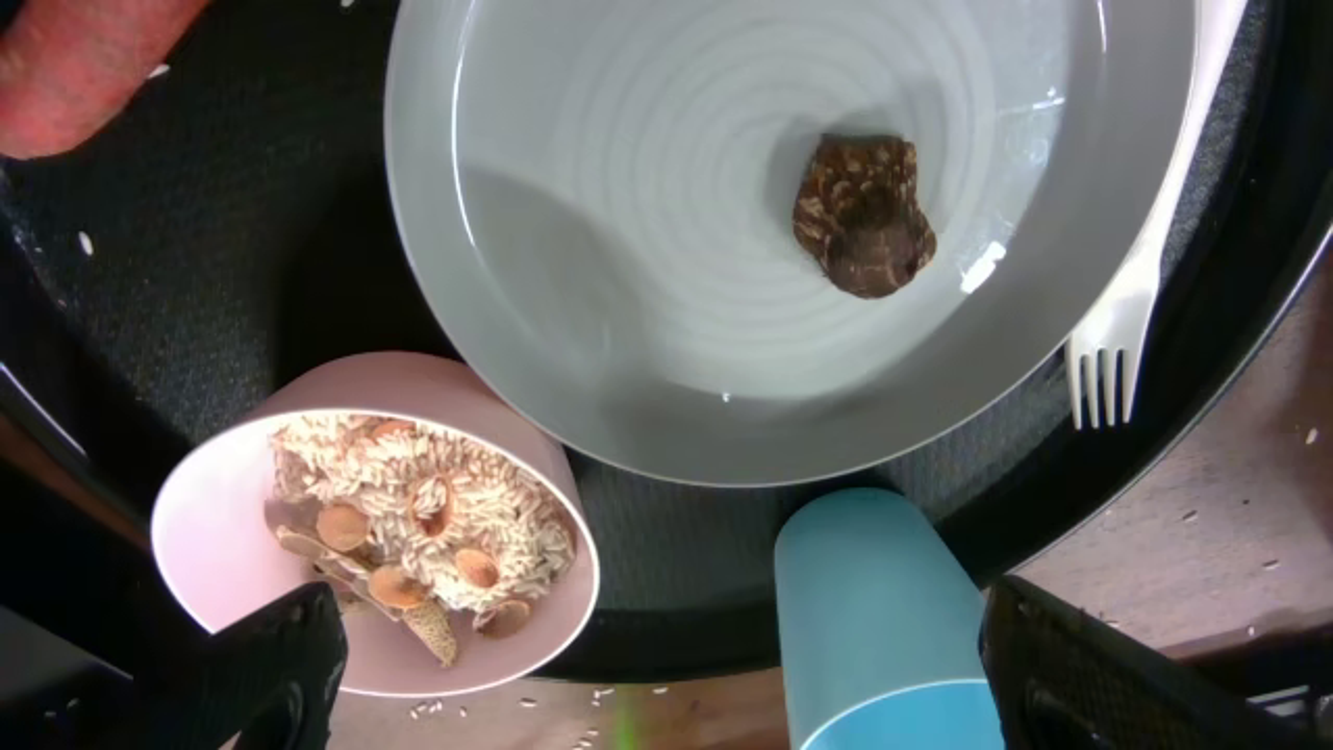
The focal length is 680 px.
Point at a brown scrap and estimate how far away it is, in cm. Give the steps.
Pixel: (863, 209)
Edges: (842, 137), (878, 297)
Span in pixels = sqrt((878 - 842)^2 + (297 - 137)^2) = 164 px
Real span: about 4.1 cm
Distance from the camera = focal length * real span / span in pixels = 680 * 4.1 / 164 = 17.0 cm
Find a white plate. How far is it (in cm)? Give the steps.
Pixel: (688, 248)
Edges: (407, 243), (1129, 243)
Span in pixels = 1129 - 407 = 722 px
Real span: about 18.5 cm
Distance from the camera = focal length * real span / span in pixels = 680 * 18.5 / 722 = 17.4 cm
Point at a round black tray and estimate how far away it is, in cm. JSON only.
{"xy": [230, 292], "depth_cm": 18.6}
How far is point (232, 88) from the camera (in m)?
0.157
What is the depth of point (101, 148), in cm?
16.2
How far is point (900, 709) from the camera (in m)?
0.227
